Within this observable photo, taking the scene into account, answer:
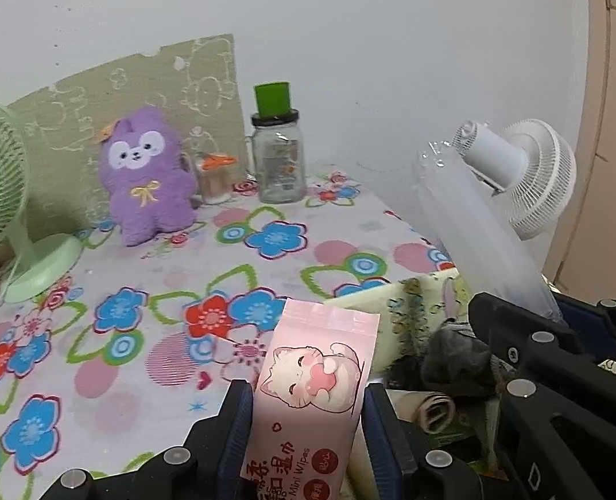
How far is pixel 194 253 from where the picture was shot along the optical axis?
0.458 m

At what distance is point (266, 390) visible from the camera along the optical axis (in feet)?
0.382

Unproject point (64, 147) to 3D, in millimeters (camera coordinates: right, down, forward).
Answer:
(-423, -197, 498)

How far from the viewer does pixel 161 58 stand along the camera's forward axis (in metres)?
0.497

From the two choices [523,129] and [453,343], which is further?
[523,129]

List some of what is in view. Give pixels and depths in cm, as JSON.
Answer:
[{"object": "pink wipes pack", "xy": [312, 403], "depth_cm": 11.2}]

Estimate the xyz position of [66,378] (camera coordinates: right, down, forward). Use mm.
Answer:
(-252, 124, 285)

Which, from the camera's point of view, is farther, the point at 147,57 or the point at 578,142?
the point at 578,142

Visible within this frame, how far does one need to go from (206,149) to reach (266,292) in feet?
1.169

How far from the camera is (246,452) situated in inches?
4.02

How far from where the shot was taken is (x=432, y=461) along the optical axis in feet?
0.214

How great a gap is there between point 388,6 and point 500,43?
1.094 ft

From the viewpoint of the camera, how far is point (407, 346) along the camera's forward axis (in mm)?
238

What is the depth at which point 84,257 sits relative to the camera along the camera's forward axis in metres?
0.488

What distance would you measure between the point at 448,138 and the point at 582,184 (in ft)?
1.928

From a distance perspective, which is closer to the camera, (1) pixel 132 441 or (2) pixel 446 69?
(1) pixel 132 441

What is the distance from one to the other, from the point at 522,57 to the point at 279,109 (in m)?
0.722

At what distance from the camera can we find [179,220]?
1.660ft
